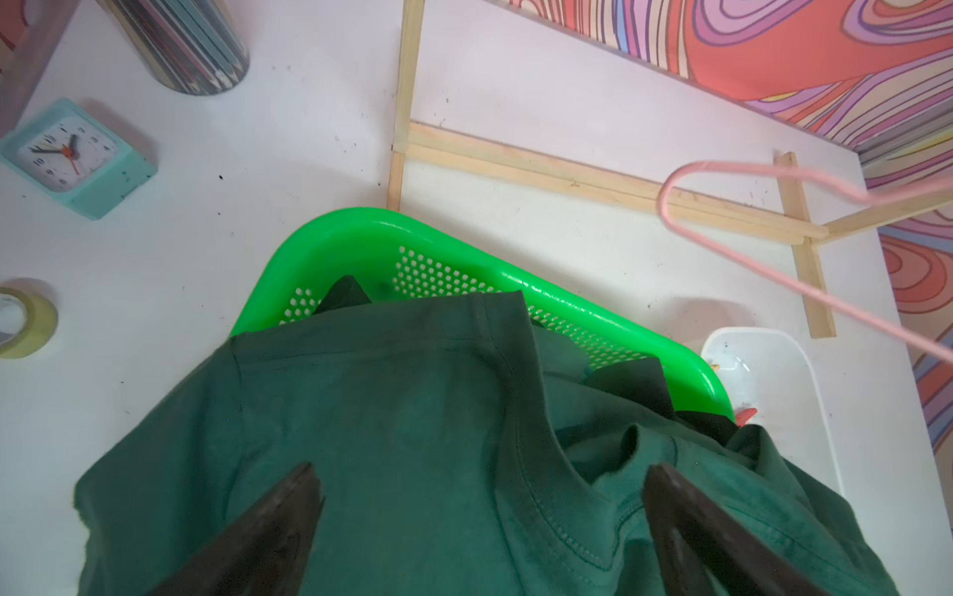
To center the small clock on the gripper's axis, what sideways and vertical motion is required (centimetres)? Left 28.0 cm; up 4.7 cm
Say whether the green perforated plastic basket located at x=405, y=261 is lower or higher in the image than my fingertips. Higher
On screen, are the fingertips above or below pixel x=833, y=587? Above
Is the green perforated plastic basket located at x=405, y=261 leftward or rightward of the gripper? Left
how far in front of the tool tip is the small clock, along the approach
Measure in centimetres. 19.6 cm
